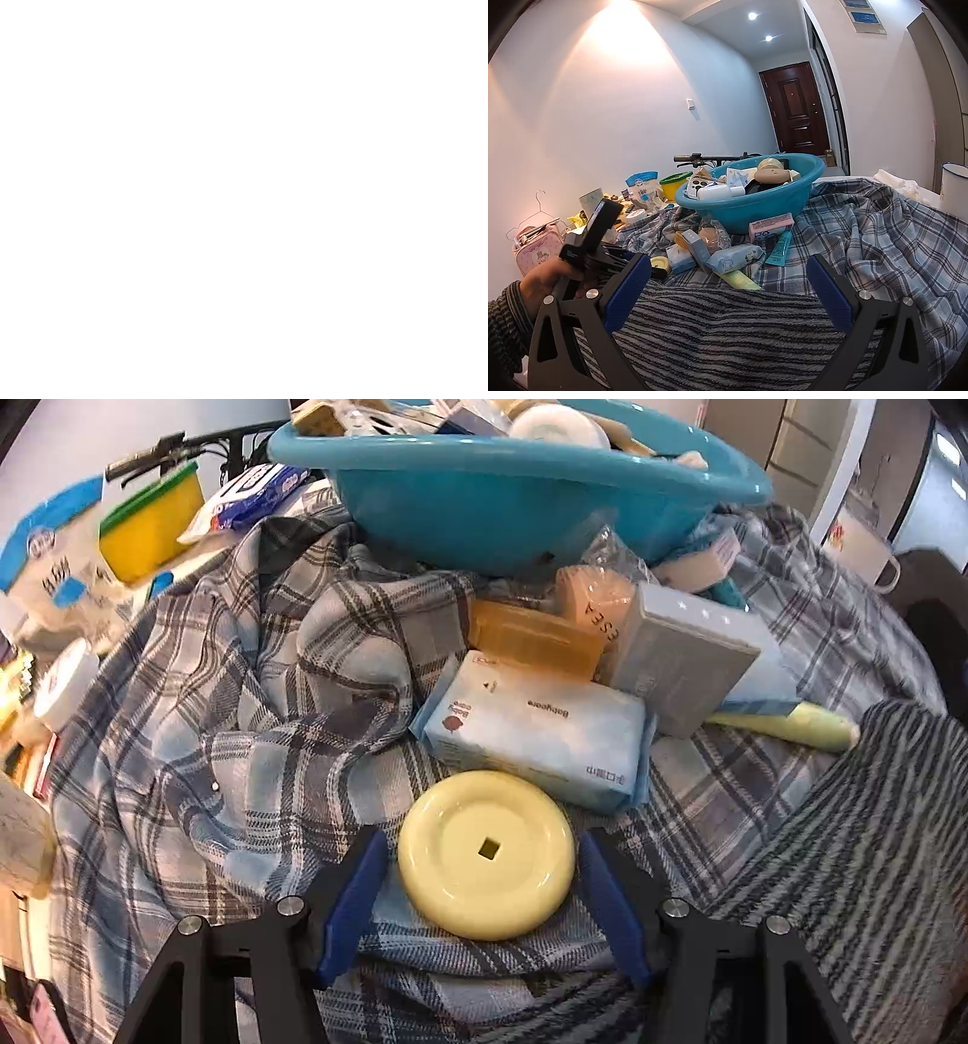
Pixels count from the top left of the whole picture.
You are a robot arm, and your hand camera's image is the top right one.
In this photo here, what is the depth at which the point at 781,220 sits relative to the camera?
28.6 centimetres

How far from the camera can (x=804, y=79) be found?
10.039 ft

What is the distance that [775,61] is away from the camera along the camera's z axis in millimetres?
3108

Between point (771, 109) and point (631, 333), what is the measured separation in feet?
14.207

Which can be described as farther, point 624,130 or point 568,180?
point 624,130

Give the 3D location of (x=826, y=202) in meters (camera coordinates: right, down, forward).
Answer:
(0.222, 0.003, 0.372)

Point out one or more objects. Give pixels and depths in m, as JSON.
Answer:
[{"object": "striped towel", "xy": [728, 324], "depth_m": 0.128}]

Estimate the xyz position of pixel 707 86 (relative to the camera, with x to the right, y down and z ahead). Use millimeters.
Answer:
(-208, -1190, 1652)

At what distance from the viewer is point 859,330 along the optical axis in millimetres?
40

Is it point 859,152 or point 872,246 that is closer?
point 872,246

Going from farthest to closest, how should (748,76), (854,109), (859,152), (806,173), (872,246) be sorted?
(748,76) → (859,152) → (854,109) → (806,173) → (872,246)

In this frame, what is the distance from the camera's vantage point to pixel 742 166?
565 millimetres

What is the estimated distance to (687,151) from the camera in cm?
138.8

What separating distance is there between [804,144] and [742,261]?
4.070 meters

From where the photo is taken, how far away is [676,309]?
0.146 metres

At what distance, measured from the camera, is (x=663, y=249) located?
0.358 meters

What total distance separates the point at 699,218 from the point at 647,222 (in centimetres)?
18.8

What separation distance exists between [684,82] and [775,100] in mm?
2900
